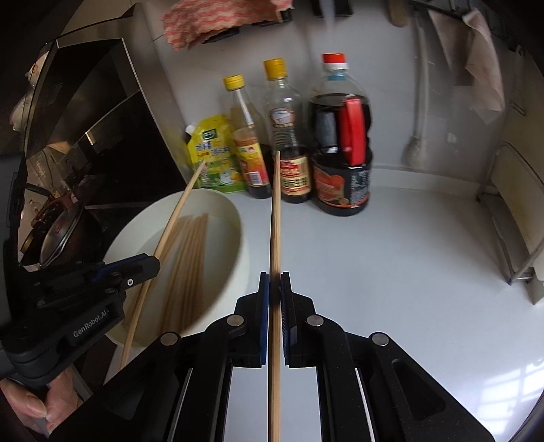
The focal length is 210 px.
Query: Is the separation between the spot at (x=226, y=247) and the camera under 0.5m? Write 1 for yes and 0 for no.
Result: 1
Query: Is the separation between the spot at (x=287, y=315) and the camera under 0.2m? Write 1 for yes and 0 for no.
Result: 1
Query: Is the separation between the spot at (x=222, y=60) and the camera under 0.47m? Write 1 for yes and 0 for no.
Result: 1
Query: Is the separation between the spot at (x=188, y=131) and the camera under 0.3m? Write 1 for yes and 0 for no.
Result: 0
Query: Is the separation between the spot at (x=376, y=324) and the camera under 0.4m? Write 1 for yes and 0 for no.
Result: 1
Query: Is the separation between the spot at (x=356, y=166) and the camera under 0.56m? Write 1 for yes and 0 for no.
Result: 1
